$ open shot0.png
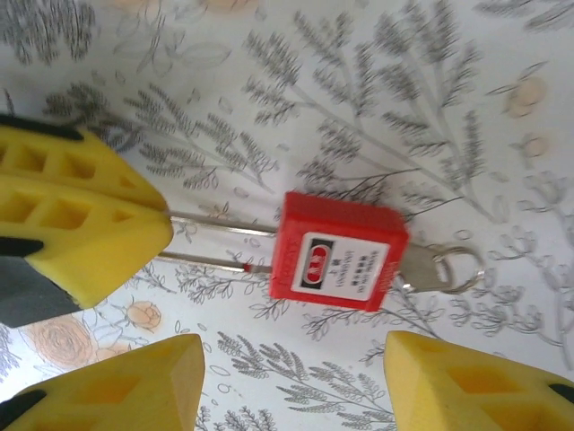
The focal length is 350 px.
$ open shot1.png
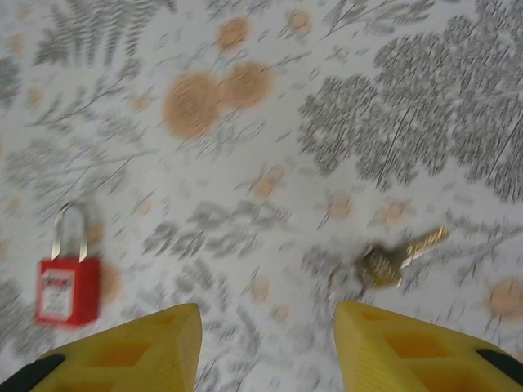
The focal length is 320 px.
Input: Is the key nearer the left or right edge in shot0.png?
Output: Right
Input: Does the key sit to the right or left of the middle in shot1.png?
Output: Right
